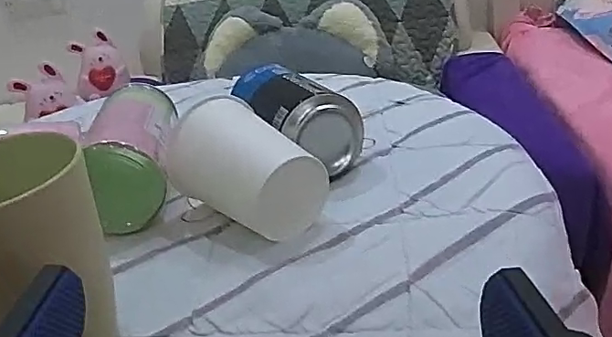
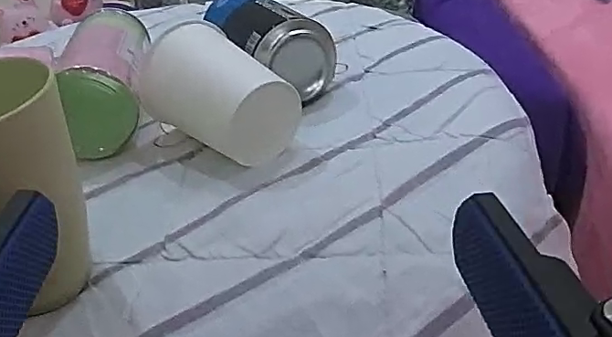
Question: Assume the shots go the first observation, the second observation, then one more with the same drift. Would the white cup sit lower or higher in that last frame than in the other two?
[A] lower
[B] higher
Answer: [B] higher

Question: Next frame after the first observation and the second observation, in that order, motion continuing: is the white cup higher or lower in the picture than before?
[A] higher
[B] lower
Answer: [A] higher

